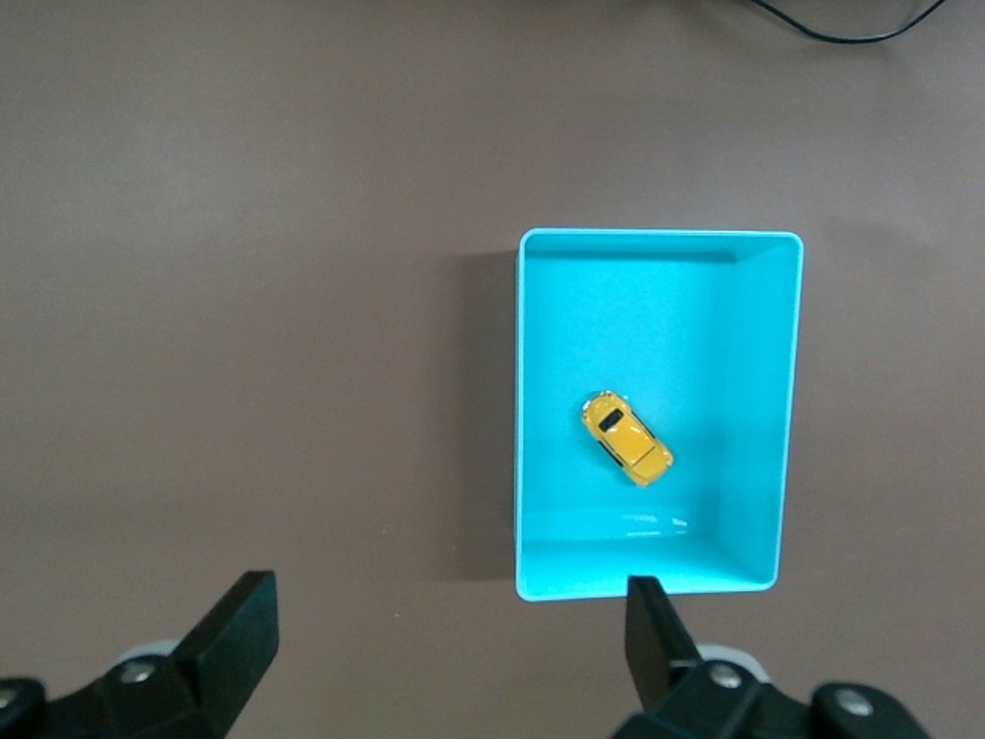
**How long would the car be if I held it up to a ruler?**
10.2 cm

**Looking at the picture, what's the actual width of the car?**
4.2 cm

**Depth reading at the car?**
57.9 cm

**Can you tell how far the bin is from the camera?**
54.3 cm

